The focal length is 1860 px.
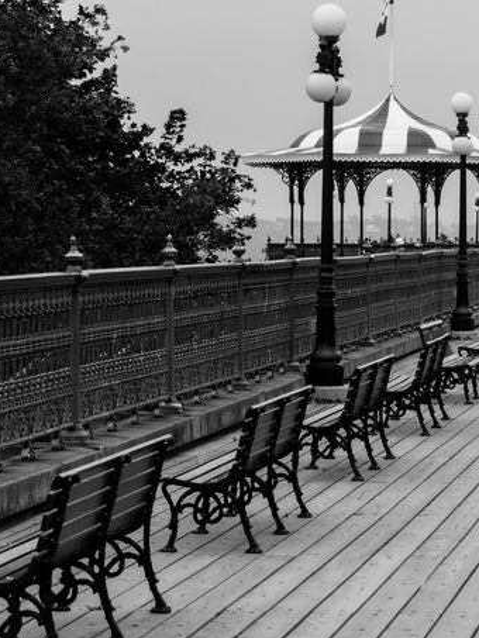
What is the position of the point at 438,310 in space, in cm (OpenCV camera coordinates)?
(359, -15, 3350)

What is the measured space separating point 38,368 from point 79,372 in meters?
0.87

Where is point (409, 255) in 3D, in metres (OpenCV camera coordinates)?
(2.72, -1.02, 29.83)

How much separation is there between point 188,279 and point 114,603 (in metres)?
7.36

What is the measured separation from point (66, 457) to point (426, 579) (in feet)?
11.6

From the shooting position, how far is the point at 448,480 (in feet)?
47.0

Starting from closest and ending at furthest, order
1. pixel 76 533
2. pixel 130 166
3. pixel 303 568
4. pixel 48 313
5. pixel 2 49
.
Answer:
pixel 76 533 → pixel 303 568 → pixel 48 313 → pixel 2 49 → pixel 130 166

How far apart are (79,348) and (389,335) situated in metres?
15.1

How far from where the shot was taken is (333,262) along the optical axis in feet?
70.3

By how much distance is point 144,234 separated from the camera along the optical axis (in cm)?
4379

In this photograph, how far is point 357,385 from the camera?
14640 mm

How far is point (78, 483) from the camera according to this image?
7.83m

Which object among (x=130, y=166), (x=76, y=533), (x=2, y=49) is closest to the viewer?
(x=76, y=533)

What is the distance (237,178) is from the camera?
48.5 metres

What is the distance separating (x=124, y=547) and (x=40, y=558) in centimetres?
329

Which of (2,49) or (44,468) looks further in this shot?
(2,49)

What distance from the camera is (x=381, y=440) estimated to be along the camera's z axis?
54.4ft

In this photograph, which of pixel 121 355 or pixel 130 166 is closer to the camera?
pixel 121 355

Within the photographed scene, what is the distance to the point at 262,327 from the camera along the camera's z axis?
19.5 meters

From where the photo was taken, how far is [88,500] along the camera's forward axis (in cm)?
809

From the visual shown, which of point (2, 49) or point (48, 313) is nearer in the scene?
point (48, 313)

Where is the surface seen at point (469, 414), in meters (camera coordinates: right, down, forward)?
(2.46, 1.02, 19.88)

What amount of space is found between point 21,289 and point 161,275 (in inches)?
138
